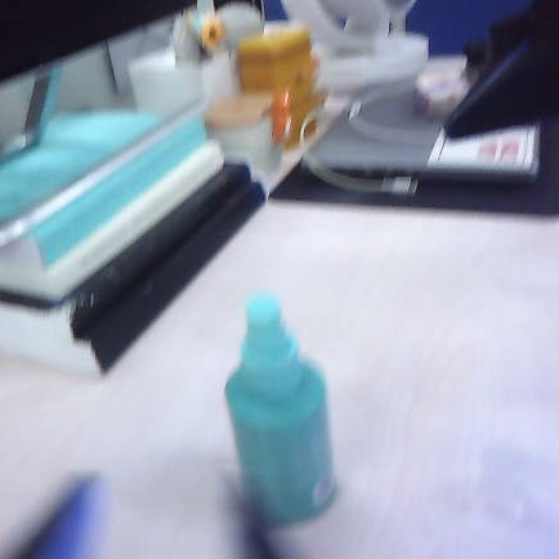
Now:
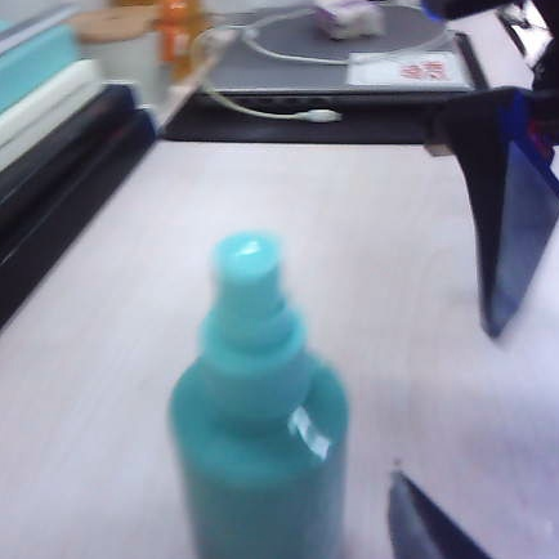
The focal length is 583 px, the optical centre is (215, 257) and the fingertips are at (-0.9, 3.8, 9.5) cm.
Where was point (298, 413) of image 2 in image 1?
[294, 393]
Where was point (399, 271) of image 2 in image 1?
[432, 315]
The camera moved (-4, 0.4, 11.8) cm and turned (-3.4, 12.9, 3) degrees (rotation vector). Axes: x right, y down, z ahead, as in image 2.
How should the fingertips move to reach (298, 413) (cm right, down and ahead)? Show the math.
In image 1: (294, 393)
Lens distortion: small
Corrected for the turn = (294, 393) rotated by (3.4, -12.9, -3) degrees = (168, 355)
Disparity in x = 168 − 298 = -130 px
Pixels from centre = 168 − 215 = -47 px
Depth = (focal length × move right − pixels from centre × move ahead) / disparity = (583 × (-4) − (-47) × 11.8) / (-130) = (-2332 − (-554.6)) / (-130) = -1777.4 / (-130) = 13.7 cm
Right of the camera = (x − centre x) × depth / focal length = (298 − 215) × 13.7 / 583 = 2.0 cm
Down from the camera = (y − centre y) × depth / focal length = (413 − 257) × 13.7 / 583 = 3.7 cm
Offset = (right, down, depth) − fingertips = (2.0, 3.7, 13.7) − (-0.9, 3.8, 9.5) = (2.9, -0.1, 4.2) cm
Between the fingers? no
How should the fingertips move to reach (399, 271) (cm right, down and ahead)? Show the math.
In image 1: (432, 315)
Lens distortion: small
Corrected for the turn = (432, 315) rotated by (3.4, -12.9, -3) degrees = (293, 270)
Disparity in x = 293 − 399 = -106 px
Pixels from centre = 293 − 215 = 78 px
Depth = (focal length × move right − pixels from centre × move ahead) / disparity = (583 × (-4) − 78 × 11.8) / (-106) = (-2332 − 920.4) / (-106) = -3252.4 / (-106) = 30.7 cm
Right of the camera = (x − centre x) × depth / focal length = (399 − 215) × 30.7 / 583 = 9.7 cm
Down from the camera = (y − centre y) × depth / focal length = (271 − 257) × 30.7 / 583 = 0.7 cm
Offset = (right, down, depth) − fingertips = (9.7, 0.7, 30.7) − (-0.9, 3.8, 9.5) = (10.6, -3.1, 21.2) cm
Between the fingers? no
